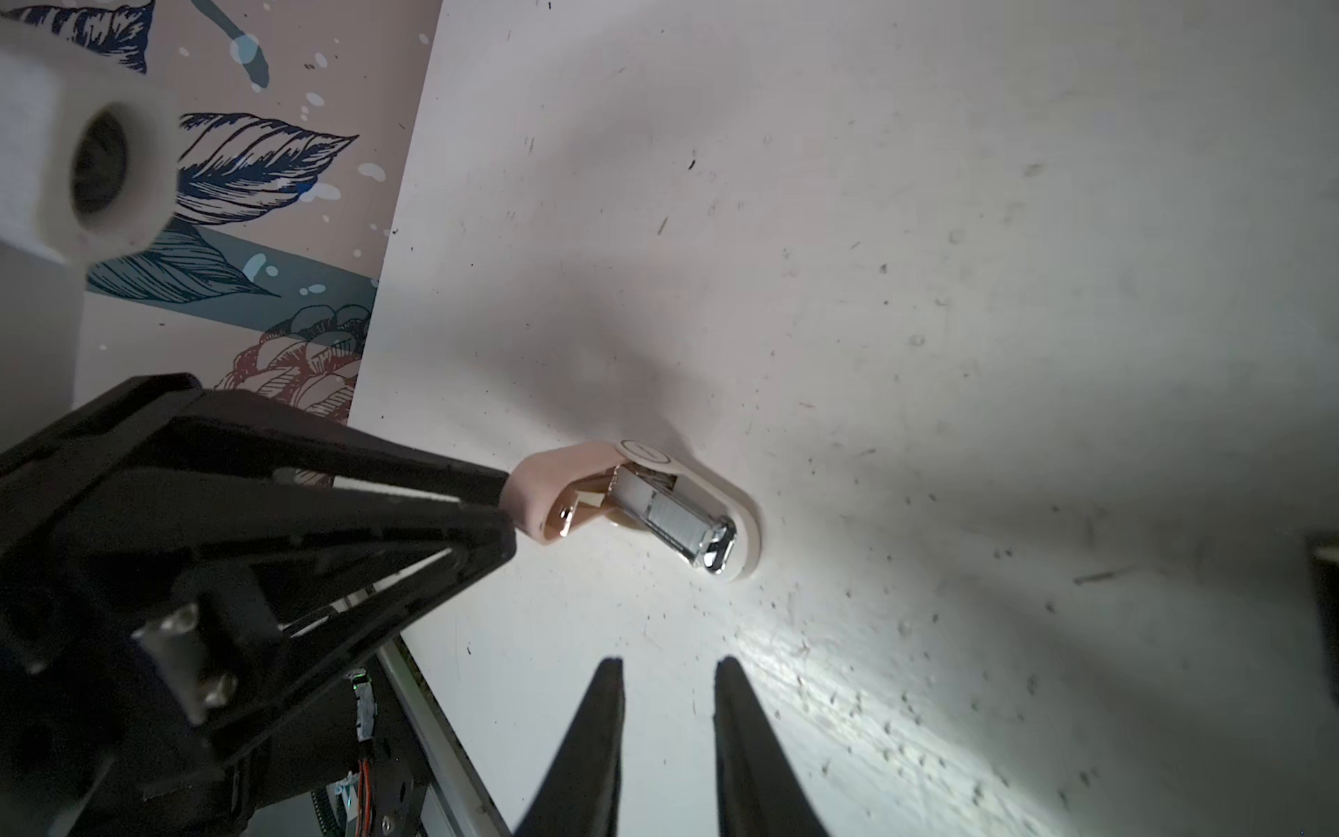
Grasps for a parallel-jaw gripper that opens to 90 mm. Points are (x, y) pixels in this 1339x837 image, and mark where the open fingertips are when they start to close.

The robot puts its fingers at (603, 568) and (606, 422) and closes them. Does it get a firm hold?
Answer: Yes

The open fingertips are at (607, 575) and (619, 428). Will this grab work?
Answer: Yes

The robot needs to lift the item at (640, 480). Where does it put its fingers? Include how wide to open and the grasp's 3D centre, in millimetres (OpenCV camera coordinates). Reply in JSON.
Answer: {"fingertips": [[605, 421], [605, 568]], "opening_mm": 45, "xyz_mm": [-20, 25, 155]}

